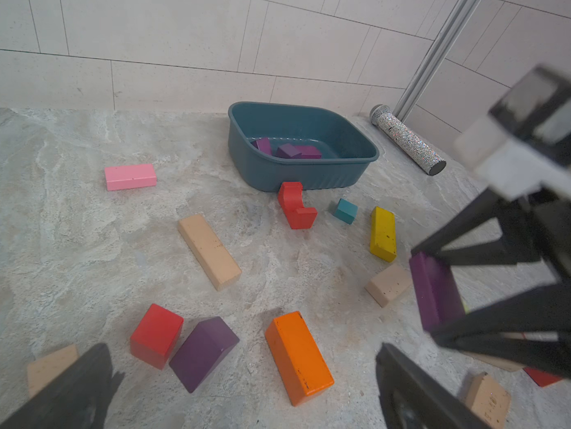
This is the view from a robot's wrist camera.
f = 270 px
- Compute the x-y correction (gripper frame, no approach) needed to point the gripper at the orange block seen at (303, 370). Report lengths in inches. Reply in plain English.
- To center the orange block seen at (303, 370) on the tool axis, the gripper moves 2in to the right and 5in down.
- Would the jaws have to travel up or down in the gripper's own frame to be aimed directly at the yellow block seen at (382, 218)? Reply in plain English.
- In the gripper frame, pointing straight at the yellow block seen at (382, 218) requires the gripper to move down.
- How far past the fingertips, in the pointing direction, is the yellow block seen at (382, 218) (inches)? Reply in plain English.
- The forward distance from the fingertips along the gripper's pointing direction to the yellow block seen at (382, 218) is 11in.
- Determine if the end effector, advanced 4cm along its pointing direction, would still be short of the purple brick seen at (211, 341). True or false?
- true
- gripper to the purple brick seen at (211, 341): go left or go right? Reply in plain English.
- To grasp the purple brick seen at (211, 341), the jaws have to slide left.
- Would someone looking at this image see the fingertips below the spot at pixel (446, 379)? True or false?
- False.
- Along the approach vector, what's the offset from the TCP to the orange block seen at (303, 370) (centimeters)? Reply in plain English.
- In the pointing direction, the distance still to close between the jaws and the orange block seen at (303, 370) is 7cm.
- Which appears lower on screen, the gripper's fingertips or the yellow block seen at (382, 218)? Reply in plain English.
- The gripper's fingertips are lower in the picture.
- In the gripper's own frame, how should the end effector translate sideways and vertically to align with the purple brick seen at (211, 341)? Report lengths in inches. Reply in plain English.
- The sideways and vertical offset from the gripper's axis to the purple brick seen at (211, 341) is 1in to the left and 4in down.
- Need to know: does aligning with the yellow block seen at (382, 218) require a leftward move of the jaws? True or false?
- false
